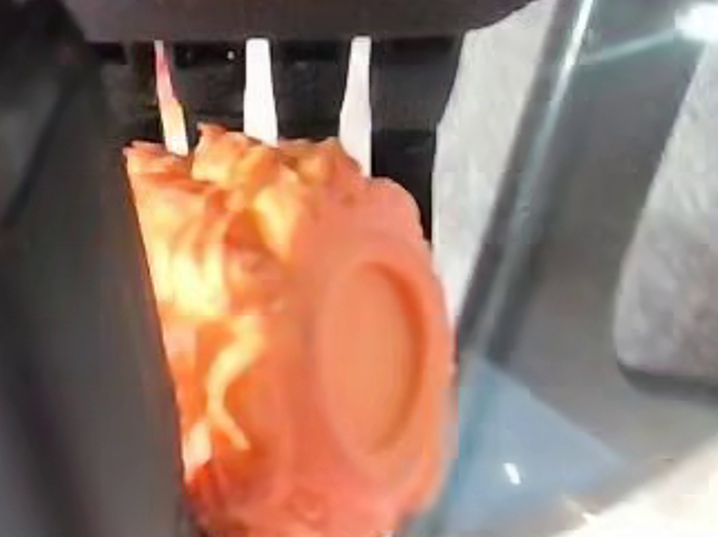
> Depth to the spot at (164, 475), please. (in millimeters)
I'd estimate 67 millimeters.
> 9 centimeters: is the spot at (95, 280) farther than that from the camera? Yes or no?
no
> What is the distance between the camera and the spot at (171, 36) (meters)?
0.087 meters or so.
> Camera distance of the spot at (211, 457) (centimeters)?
9.5 centimeters, roughly.
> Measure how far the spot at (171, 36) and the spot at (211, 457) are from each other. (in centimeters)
About 5.9 centimeters apart.
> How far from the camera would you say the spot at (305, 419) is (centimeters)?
Close to 10.2 centimeters.
